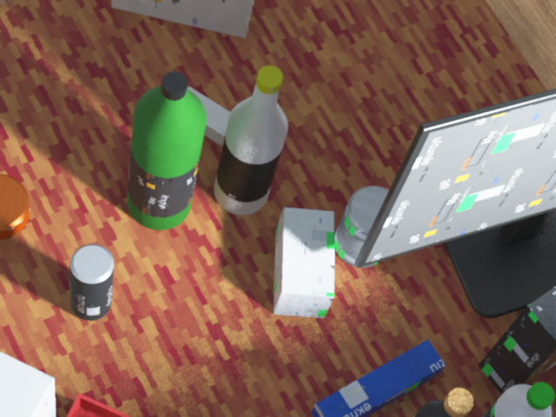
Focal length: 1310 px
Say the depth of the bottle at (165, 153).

1.58 meters

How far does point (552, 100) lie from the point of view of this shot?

1.38 meters

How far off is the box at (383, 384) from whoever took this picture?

1.68 meters

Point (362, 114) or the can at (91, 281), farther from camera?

point (362, 114)

